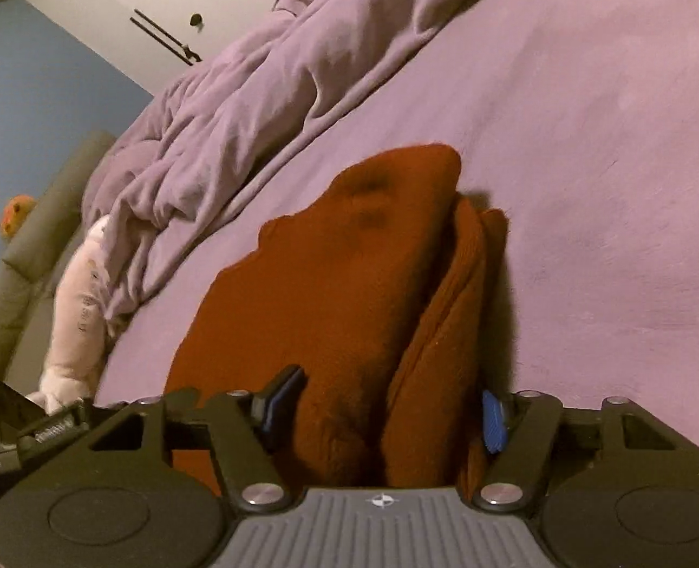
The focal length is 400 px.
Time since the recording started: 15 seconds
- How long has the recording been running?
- The recording has been running for 15 seconds.
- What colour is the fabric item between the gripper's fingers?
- Rusty orange-brown
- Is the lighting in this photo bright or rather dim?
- Rather dim
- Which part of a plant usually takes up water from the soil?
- The roots
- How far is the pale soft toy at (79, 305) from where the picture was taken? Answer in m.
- 0.853 m.
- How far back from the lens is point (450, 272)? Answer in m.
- 0.138 m.
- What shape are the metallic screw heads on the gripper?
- Round
